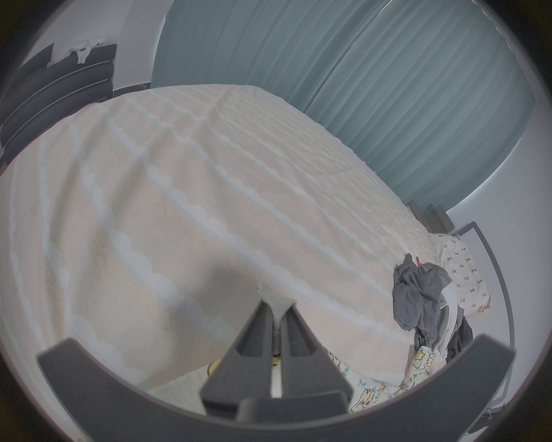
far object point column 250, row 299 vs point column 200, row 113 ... Point column 200, row 113.
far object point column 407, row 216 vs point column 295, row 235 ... Point column 407, row 216.
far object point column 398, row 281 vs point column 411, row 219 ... Point column 411, row 219.
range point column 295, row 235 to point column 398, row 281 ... 28.6 centimetres.
